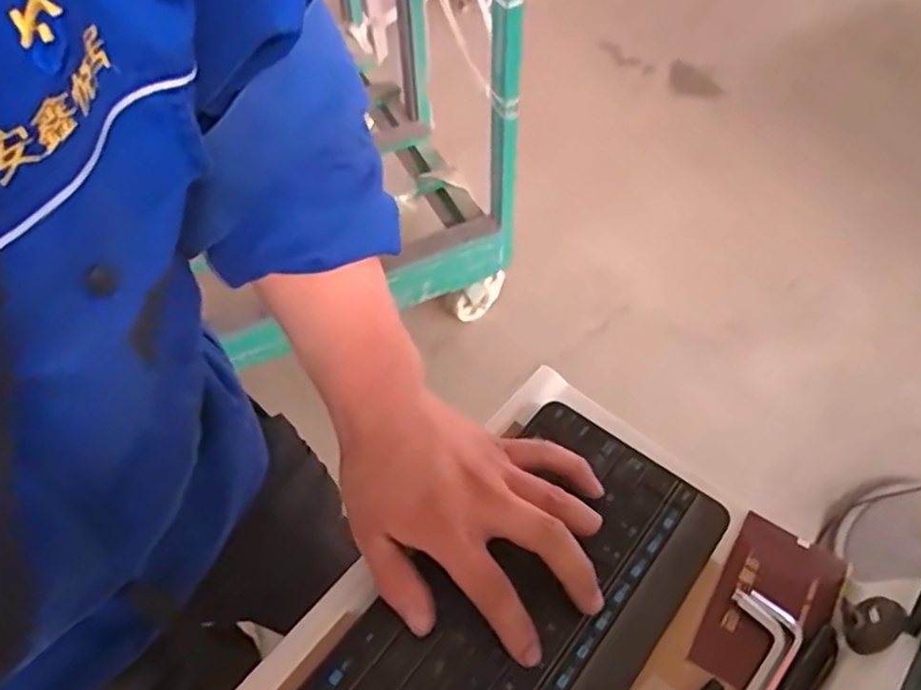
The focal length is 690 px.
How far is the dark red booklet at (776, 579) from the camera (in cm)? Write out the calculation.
Edges: (800, 541), (733, 688)
Actual span ≈ 9.6 cm
Span in the image = sqrt((800 - 733)^2 + (688 - 541)^2) = 162 px
Depth = focal length * actual span / span in the image = 690 * 9.6 / 162 = 40.9 cm
